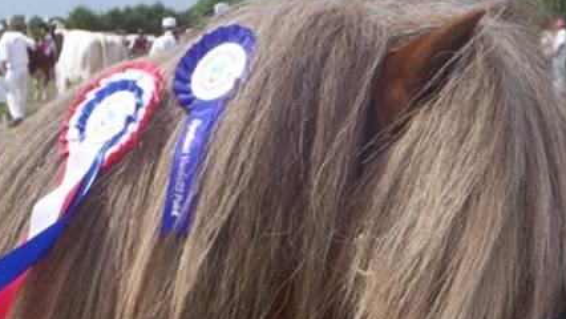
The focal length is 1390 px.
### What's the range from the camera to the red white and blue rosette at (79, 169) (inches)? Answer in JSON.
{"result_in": 49.1}

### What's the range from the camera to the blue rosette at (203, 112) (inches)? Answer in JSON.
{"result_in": 48.8}

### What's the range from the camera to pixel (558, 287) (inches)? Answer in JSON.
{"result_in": 48.3}

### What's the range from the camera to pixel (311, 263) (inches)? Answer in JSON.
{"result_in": 48.4}

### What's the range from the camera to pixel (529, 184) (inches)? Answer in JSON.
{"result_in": 48.3}

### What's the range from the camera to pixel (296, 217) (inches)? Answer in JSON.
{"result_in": 48.6}

